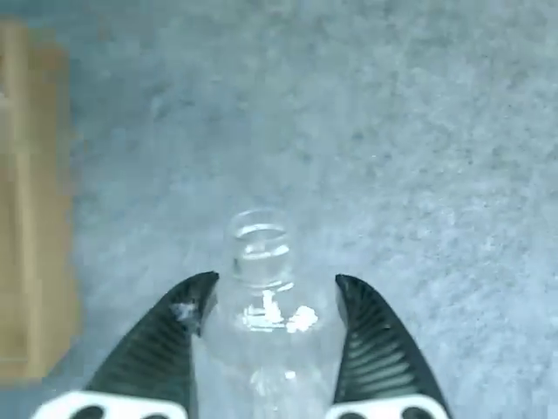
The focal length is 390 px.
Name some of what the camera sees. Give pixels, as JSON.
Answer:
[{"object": "uncapped bottle", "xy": [259, 254]}]

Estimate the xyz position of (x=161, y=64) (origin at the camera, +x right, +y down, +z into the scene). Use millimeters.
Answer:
(-62, -71, 193)

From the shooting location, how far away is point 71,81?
19.3cm

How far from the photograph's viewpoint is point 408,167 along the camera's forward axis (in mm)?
206

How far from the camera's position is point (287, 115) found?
0.20m

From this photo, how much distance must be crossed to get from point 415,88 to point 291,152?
71 millimetres

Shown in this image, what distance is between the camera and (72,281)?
20.2cm

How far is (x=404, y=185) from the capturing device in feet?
0.68

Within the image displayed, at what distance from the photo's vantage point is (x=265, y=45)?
0.637ft

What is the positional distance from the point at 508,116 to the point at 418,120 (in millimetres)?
47

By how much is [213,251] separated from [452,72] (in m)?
0.15

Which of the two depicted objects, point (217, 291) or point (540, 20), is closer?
point (217, 291)

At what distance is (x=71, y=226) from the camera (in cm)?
19.8

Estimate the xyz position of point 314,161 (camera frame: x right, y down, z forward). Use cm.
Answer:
(1.3, -2.5, 20.3)

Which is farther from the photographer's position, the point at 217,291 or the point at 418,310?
the point at 418,310

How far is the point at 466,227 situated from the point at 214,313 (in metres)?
0.15

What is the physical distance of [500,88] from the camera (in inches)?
7.99

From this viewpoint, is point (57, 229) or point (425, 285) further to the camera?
point (425, 285)
